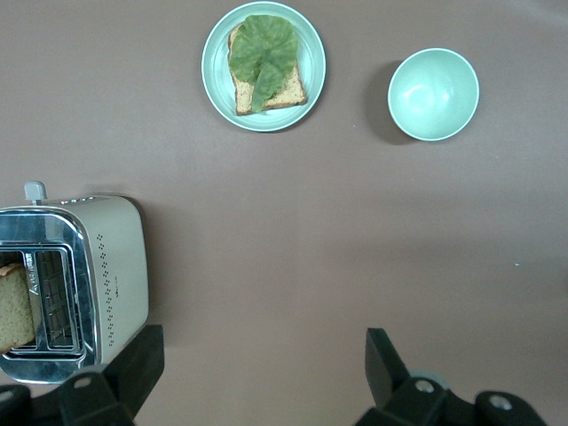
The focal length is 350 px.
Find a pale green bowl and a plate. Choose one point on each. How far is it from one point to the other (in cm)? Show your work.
Pale green bowl: at (435, 86), depth ≈ 55.4 cm
Plate: at (216, 74), depth ≈ 56.4 cm
Gap in the image plane ≈ 35.8 cm
Depth gap = 56.4 - 55.4 = 1.0 cm
Distance = sqrt(gap in the image plane^2 + depth gap^2) = sqrt(35.8^2 + 1.0^2) = 35.8 cm
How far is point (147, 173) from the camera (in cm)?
60.6
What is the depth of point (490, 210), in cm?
59.2
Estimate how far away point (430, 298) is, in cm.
61.9
